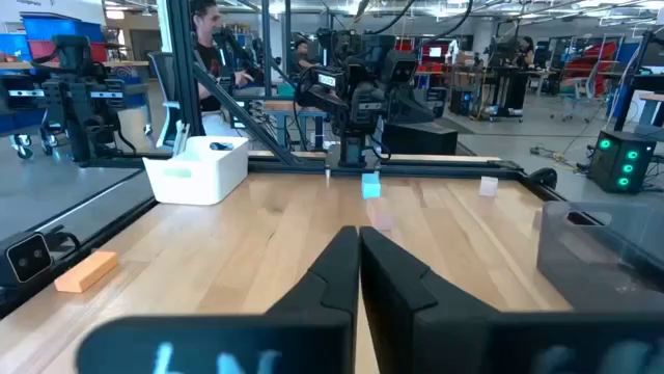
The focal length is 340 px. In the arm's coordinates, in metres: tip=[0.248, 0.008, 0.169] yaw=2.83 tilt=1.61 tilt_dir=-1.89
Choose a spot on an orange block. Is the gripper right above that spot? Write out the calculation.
Orange block: pixel (85, 271)
Spot straight below the gripper: below the image
Error right in the image ≈ -0.294 m
Error up in the image ≈ 0.238 m
Image right, in the arm's axes = (cos(yaw), sin(yaw)) = (cos(2.83), sin(2.83)) = (-0.952, 0.307)
Image up, in the arm's axes = (-sin(yaw), cos(yaw)) = (-0.307, -0.952)
Move = error right × image right + error up × image up = -0.294 × (-0.952, 0.307) + 0.238 × (-0.307, -0.952) = (0.207, -0.317) m
Goal = tip + move = (0.248, 0.008) + (0.207, -0.317) = (0.455, -0.309) m
Length of the move = √(0.207² + (-0.317)²) = 0.379 m
Lined up (within 0.02 m)? 0.379 ≥ 0.02, so no
